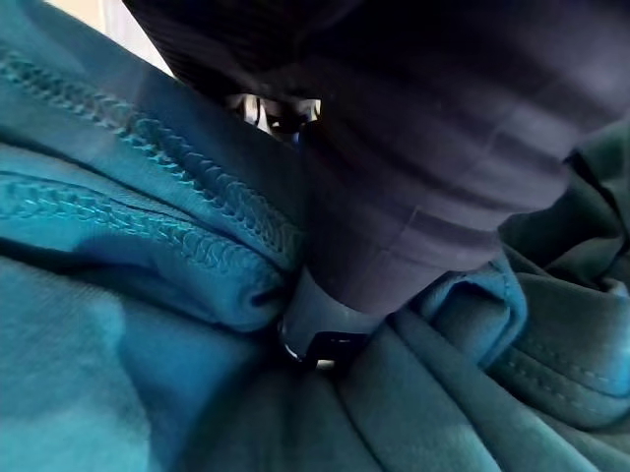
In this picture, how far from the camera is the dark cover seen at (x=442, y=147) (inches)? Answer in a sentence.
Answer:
The estimated depth of the dark cover seen at (x=442, y=147) from the camera is 2 in.
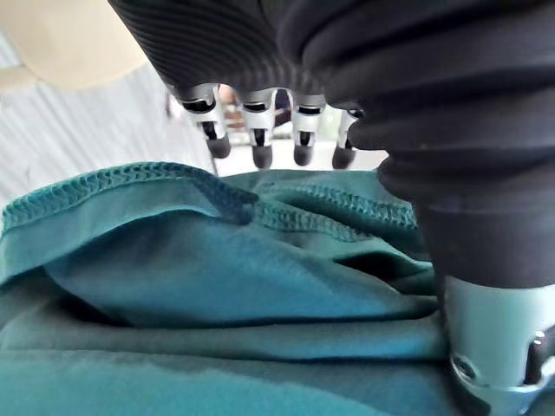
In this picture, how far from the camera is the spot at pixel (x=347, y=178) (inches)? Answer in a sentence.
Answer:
The estimated depth of the spot at pixel (x=347, y=178) from the camera is 5 in.
